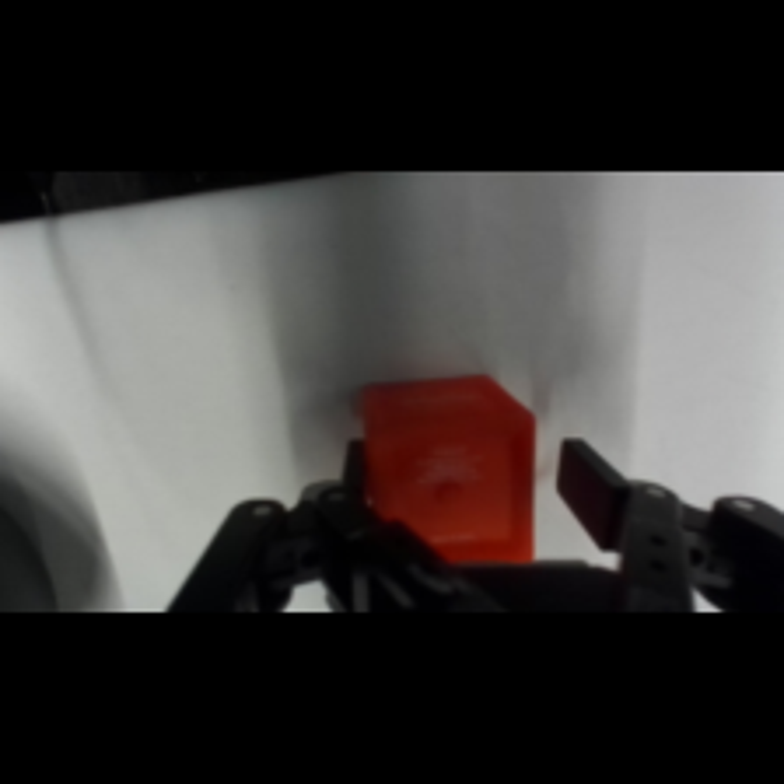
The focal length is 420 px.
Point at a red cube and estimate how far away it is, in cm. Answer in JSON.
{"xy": [449, 470], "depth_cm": 13.1}
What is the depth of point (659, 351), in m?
0.178
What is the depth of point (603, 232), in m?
0.165
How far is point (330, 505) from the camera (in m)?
0.106
